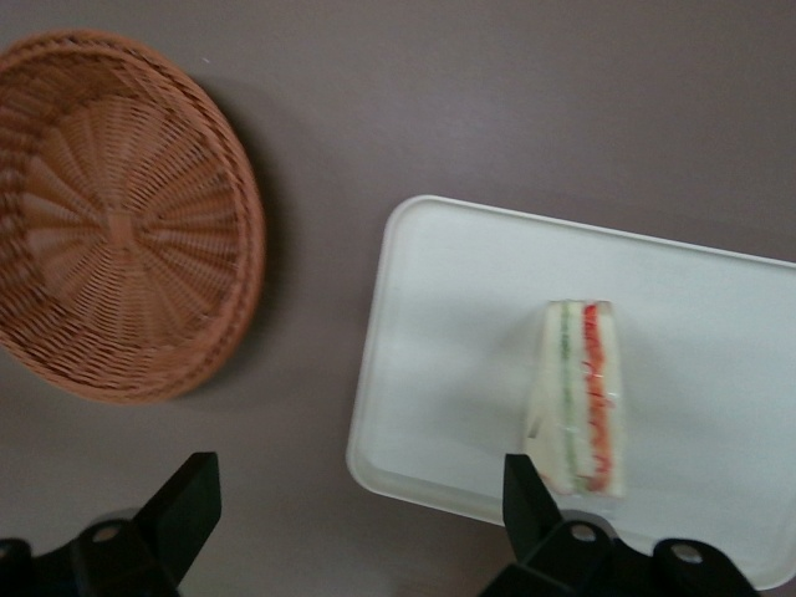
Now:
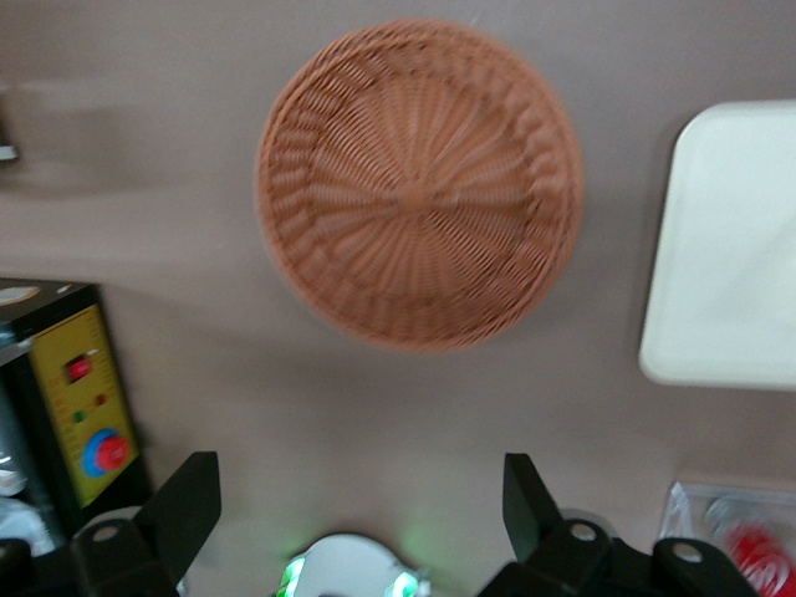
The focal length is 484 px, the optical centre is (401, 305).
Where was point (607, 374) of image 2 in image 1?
[316, 472]
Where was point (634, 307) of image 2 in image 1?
[346, 399]
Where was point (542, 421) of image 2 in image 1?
[246, 513]
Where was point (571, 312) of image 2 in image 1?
[281, 391]
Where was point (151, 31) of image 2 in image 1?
out of view
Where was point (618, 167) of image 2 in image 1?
[334, 240]
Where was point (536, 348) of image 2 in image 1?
[244, 425]
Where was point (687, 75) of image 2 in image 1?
[402, 160]
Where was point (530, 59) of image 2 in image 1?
[254, 110]
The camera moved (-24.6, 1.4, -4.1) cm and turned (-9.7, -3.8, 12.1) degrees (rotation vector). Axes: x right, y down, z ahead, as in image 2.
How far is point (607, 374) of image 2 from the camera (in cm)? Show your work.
In image 1: (316, 472)
Lens distortion: small
Corrected for the turn = (316, 472) rotated by (9.7, 3.8, -12.1) degrees = (378, 394)
Disparity in x = 378 − 607 = -229 px
Pixels from centre = 378 − 401 = -23 px
Depth = (focal length × move right − pixels from centre × move ahead) ÷ disparity = (484 × (-24.6) − (-23) × (-4.1)) ÷ (-229) = (-11906.4 − 94.3) ÷ (-229) = -12000.7 ÷ (-229) = 52.4 cm
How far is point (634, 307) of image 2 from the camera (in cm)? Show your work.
In image 1: (346, 399)
Lens distortion: small
Corrected for the turn = (346, 399) rotated by (9.7, 3.8, -12.1) degrees = (391, 322)
Disparity in x = 391 − 634 = -243 px
Pixels from centre = 391 − 401 = -10 px
Depth = (focal length × move right − pixels from centre × move ahead) ÷ disparity = (484 × (-24.6) − (-10) × (-4.1)) ÷ (-243) = (-11906.4 − 41) ÷ (-243) = -11947.4 ÷ (-243) = 49.2 cm
